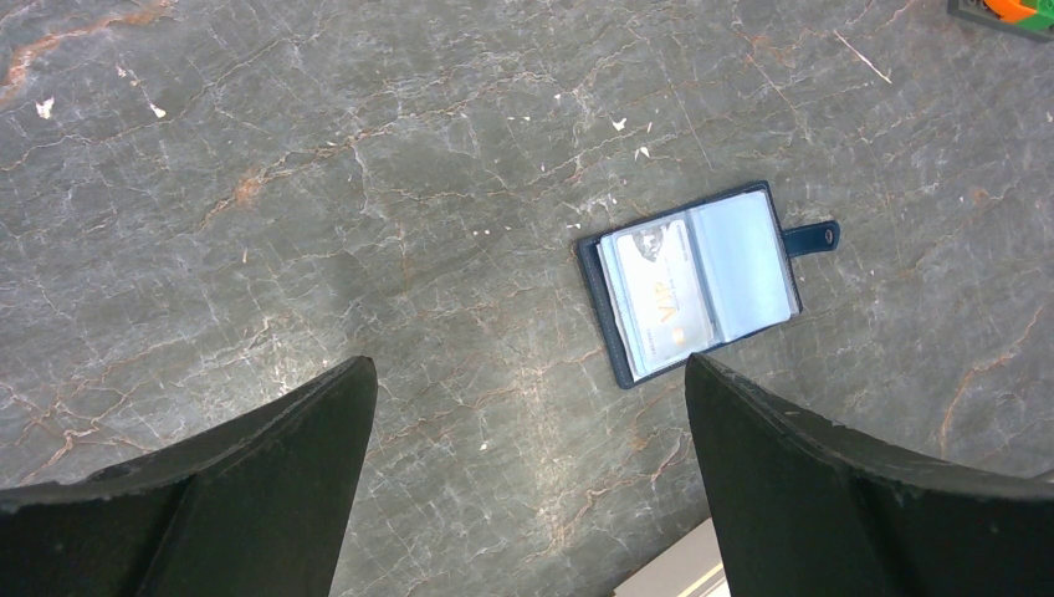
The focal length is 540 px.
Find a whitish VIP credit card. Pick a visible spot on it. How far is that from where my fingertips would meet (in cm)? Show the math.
Where the fingertips would meet: pixel (528, 367), depth ≈ 14.9 cm
Whitish VIP credit card: pixel (660, 274), depth ≈ 35.7 cm
Forward = object depth - fingertip depth = 35.7 - 14.9 = 20.8 cm
Right of the fingertips ≈ 8.5 cm
Down from the fingertips ≈ -3.6 cm
Distance = √(forward² + right² + down²) = √(20.8² + 8.5² + (-3.6)²) = 22.8 cm
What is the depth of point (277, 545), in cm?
9.2
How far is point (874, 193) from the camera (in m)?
0.431
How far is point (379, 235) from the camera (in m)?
0.312
